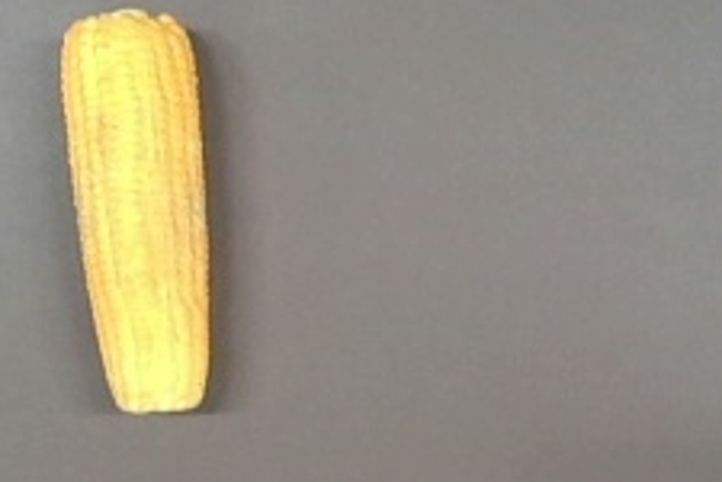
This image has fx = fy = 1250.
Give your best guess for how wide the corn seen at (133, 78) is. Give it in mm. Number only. 48
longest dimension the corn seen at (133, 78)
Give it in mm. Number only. 151
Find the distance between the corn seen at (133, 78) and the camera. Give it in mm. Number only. 461
